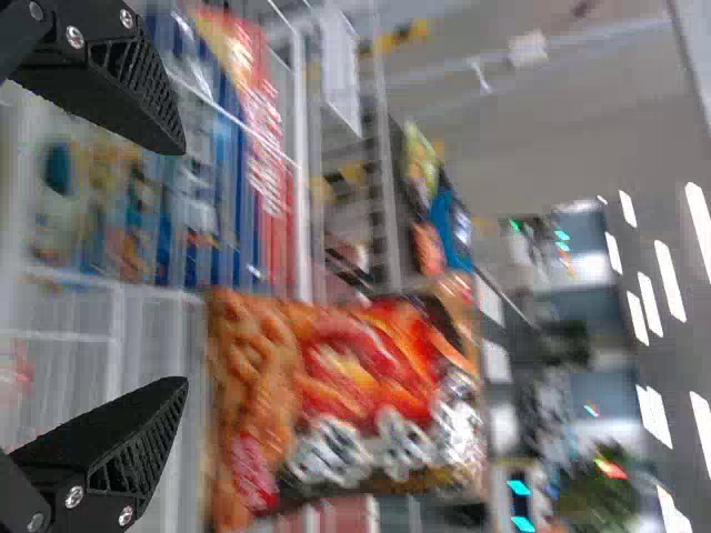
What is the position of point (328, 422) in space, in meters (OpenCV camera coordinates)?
(-0.021, 0.103, 0.284)

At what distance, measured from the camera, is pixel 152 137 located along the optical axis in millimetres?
142

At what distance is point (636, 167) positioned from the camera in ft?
5.94

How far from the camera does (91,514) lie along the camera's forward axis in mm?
102

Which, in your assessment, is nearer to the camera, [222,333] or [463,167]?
[222,333]

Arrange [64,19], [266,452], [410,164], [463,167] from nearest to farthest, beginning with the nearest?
[64,19] < [266,452] < [410,164] < [463,167]

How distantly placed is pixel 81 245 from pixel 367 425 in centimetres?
30.6

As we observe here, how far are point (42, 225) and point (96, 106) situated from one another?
353mm

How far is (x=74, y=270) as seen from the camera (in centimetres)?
40.1

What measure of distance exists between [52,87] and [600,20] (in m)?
1.84

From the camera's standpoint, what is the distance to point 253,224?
42.4 cm

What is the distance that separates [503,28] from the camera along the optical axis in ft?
5.61

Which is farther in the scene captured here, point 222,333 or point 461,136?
point 461,136

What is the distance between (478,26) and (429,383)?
1862mm

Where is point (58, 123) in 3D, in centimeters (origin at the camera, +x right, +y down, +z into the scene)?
(-28.1, -13.1, 40.3)

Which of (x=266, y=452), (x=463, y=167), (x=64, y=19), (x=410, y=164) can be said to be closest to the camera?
(x=64, y=19)

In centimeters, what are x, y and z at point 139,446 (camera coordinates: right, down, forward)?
(-6.3, 5.2, 12.3)

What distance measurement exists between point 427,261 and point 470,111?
72.5 centimetres

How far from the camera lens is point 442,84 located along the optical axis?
1.79 metres

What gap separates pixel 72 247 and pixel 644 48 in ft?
5.68

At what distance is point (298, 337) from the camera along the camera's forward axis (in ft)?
0.95

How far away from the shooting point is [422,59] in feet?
6.17

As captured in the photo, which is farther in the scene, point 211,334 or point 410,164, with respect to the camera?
point 410,164
